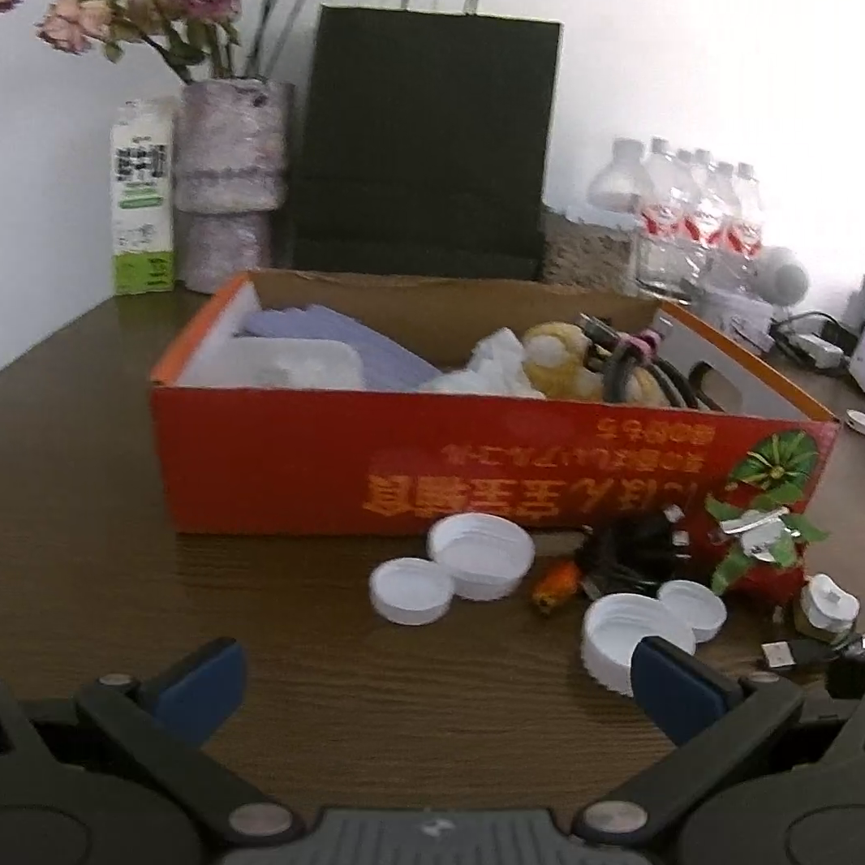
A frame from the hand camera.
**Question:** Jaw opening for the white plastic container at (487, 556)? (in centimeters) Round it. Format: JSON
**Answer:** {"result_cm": 4}

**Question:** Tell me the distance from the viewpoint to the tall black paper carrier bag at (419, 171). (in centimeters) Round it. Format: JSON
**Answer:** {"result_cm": 55}

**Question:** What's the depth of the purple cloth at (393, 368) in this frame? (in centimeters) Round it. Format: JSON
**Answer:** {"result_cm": 37}

